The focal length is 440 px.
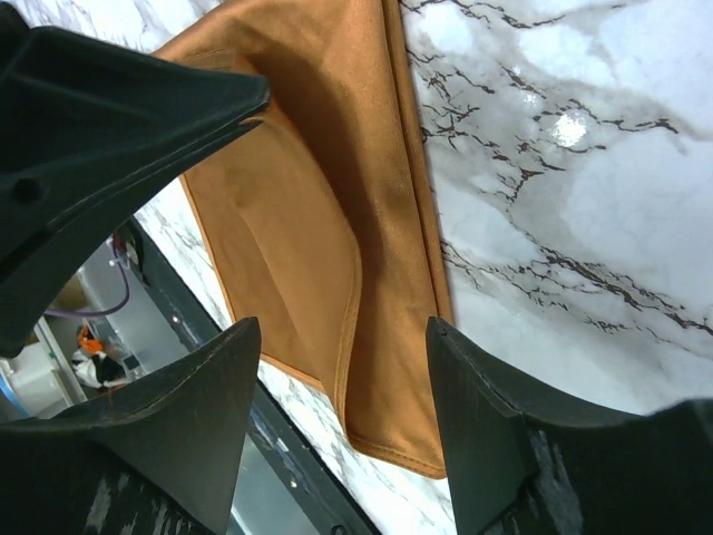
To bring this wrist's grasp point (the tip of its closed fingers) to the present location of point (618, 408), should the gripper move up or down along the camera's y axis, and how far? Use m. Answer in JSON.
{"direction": "down", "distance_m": 0.029}

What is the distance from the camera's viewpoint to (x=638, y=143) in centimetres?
11.5

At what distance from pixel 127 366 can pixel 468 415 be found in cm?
97.7

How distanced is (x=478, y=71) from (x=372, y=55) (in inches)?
1.55

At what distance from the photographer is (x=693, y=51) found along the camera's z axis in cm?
10.0

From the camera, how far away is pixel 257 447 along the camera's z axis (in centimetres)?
50.7

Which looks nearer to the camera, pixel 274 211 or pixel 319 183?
pixel 319 183

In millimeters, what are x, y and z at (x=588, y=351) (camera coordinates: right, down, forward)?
(80, 28, 151)

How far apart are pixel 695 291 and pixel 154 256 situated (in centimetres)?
51.7

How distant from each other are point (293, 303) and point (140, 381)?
0.576 ft

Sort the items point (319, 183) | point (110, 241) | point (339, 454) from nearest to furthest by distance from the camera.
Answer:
point (319, 183) < point (339, 454) < point (110, 241)

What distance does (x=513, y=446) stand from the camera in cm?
6.4

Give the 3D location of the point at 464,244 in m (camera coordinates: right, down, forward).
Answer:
(0.041, -0.010, 0.171)

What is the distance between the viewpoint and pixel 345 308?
0.740 feet

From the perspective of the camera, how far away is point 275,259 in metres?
0.26

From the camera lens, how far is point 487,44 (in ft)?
0.44

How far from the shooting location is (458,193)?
0.16 m

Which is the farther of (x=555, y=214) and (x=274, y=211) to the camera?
(x=274, y=211)

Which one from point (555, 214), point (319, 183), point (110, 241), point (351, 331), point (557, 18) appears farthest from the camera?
point (110, 241)

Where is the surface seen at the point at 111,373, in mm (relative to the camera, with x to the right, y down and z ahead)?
(-1161, 488, 2032)

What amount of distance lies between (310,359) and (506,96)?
0.662 feet

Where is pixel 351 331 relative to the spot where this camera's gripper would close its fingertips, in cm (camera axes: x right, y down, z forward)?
(0.2, 1.2, 7.9)

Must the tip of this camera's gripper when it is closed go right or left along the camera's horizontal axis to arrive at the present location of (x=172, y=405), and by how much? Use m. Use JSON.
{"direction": "left", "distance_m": 0.028}

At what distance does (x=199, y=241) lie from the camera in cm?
38.3

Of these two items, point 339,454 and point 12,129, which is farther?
point 339,454

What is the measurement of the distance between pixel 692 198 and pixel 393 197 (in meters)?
0.10

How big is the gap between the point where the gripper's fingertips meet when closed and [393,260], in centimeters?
5.3
